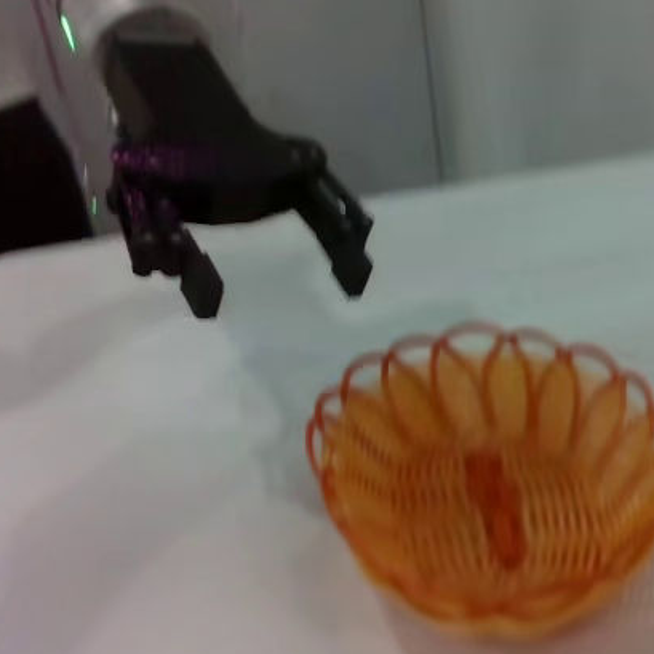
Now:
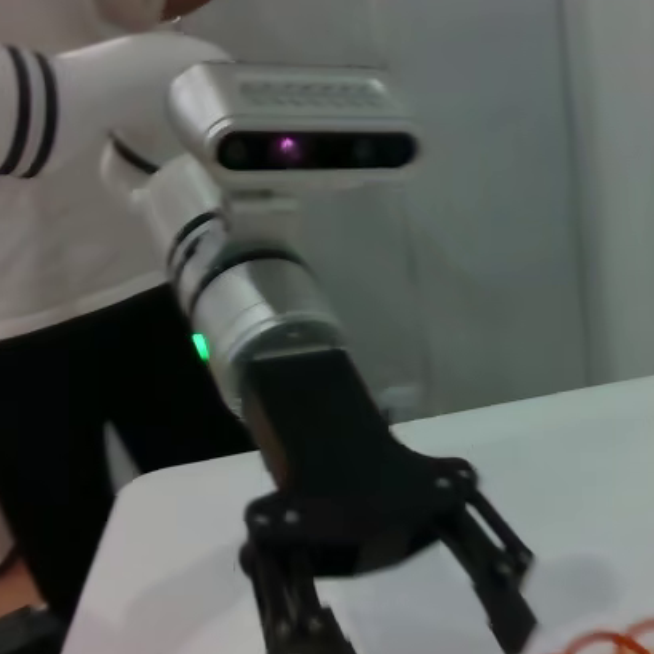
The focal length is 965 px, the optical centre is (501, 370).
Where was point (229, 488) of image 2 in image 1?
[73, 269]
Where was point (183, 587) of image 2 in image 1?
[32, 345]
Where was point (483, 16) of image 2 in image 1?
out of view
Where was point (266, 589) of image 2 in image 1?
moved
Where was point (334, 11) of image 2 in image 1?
out of view
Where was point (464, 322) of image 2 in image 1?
hidden
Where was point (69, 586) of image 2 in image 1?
out of view
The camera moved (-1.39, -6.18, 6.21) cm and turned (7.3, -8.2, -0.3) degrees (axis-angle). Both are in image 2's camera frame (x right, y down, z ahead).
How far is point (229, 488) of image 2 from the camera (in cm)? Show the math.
In image 1: (73, 269)
Lens distortion: small
Corrected for the turn = (73, 269) rotated by (-7.3, 8.2, 0.3) degrees = (231, 393)
Parallax in y = 393 − 488 = -95 px
Pixels from centre = 393 − 370 = 23 px
Depth = (focal length × move down − pixels from centre × move ahead) ÷ parallax = (965 × (-6.18) − 23 × 6.21) ÷ (-95) = (-5963.7 − 142.83) ÷ (-95) = -6106.53 ÷ (-95) = 64.3 cm
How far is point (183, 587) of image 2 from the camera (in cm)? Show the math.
In image 1: (32, 345)
Lens distortion: small
Corrected for the turn = (32, 345) rotated by (-7.3, 8.2, 0.3) degrees = (191, 464)
Parallax in y = 464 − 587 = -123 px
Pixels from centre = 464 − 370 = 94 px
Depth = (focal length × move down − pixels from centre × move ahead) ÷ parallax = (965 × (-6.18) − 94 × 6.21) ÷ (-123) = (-5963.7 − 583.74) ÷ (-123) = -6547.44 ÷ (-123) = 53.2 cm
